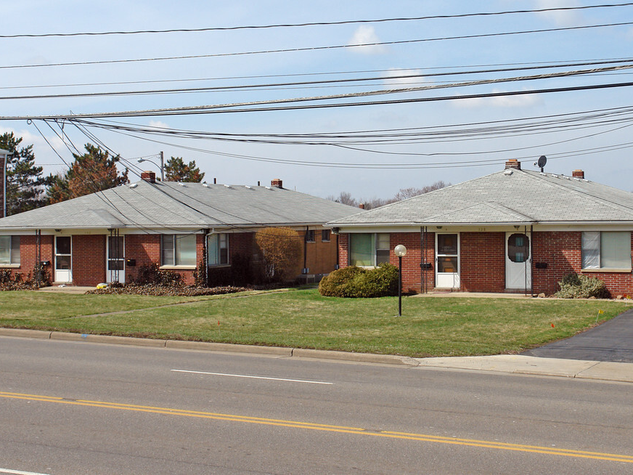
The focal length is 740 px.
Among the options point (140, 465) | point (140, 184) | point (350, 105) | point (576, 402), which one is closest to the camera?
point (140, 465)

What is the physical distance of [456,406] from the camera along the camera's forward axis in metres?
9.81

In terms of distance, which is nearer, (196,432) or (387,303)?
(196,432)

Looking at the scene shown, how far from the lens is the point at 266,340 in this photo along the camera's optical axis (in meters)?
15.9

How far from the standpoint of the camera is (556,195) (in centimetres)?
2771

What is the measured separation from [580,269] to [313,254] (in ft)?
51.8

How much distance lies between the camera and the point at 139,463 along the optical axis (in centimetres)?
707

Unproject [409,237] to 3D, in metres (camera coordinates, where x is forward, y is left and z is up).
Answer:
(27.32, -3.46, -0.01)

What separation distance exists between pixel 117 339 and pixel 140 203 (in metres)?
17.7

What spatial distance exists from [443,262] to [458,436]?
62.5ft

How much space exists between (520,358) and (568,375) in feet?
5.40

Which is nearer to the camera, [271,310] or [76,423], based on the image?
[76,423]

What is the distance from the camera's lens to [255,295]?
27.5m

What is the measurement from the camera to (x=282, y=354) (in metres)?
14.8

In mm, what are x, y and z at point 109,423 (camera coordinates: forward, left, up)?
(8716, 2424, -2180)

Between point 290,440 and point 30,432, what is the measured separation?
2.91 meters

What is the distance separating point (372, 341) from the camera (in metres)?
15.7

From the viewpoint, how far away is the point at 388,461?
7.15m

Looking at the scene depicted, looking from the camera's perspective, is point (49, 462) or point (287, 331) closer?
point (49, 462)

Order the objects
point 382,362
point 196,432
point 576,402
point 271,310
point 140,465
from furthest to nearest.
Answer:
1. point 271,310
2. point 382,362
3. point 576,402
4. point 196,432
5. point 140,465

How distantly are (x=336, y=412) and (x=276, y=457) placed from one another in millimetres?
2209

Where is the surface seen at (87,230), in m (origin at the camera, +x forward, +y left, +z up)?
(31.19, 9.58, 0.29)

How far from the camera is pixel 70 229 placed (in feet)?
103
